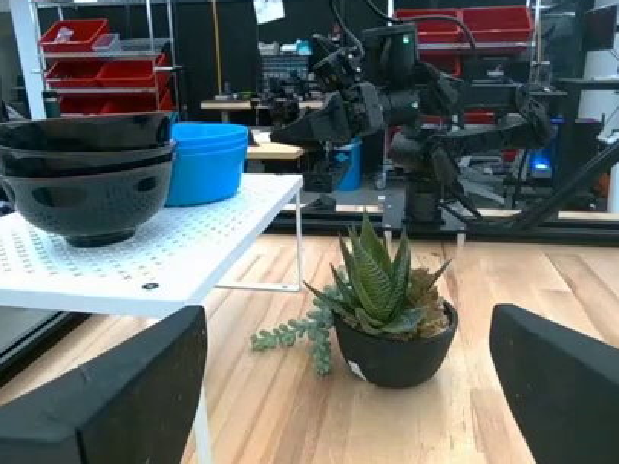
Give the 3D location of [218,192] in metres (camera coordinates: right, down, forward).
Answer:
(-0.084, -0.037, 0.460)

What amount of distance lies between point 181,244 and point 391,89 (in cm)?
43.0

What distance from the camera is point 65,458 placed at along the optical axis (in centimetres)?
5.4

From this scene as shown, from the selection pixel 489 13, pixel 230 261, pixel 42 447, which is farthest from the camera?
pixel 489 13

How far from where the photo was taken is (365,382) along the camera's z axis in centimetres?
42.1

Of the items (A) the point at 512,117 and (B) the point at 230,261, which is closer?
(B) the point at 230,261

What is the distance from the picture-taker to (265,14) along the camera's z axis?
4508 mm

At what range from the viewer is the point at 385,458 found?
0.34m

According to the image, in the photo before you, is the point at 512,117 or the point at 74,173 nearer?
the point at 74,173

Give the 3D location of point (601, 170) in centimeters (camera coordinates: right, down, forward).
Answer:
(41.9, -8.8, 71.0)

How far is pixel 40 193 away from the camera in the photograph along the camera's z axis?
296 millimetres

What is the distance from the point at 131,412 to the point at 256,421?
1.080 ft

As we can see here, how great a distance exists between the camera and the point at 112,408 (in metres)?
0.06

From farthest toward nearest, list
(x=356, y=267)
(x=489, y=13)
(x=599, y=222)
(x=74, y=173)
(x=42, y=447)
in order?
(x=489, y=13) > (x=599, y=222) > (x=356, y=267) > (x=74, y=173) > (x=42, y=447)

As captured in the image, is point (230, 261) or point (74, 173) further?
point (230, 261)

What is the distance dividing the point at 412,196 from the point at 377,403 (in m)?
0.43

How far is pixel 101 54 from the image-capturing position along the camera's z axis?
422.7cm

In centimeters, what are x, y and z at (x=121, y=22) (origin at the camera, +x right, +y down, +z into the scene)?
(-172.2, -192.3, 457.1)

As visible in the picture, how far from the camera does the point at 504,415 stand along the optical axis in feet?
1.24

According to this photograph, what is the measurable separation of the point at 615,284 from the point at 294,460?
1.577ft

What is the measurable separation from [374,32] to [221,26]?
14.225 feet

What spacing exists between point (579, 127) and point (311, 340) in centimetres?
491.2

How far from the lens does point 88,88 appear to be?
4282 millimetres
